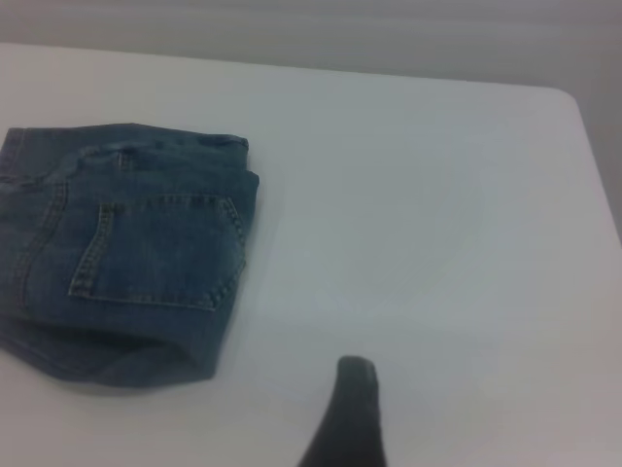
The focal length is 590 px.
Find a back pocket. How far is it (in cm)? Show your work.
Pixel: (167, 250)
Edges: (91, 242), (243, 255)
Size in pixels = √((243 - 91)² + (255 - 242)²) = 153 px
Physical size ≈ 12.7 cm
Depth = focal length × physical size / size in pixels = 590 × 12.7 / 153 = 49.0 cm
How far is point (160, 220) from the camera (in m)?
0.526
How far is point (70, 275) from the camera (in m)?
0.466
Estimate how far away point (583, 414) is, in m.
0.460
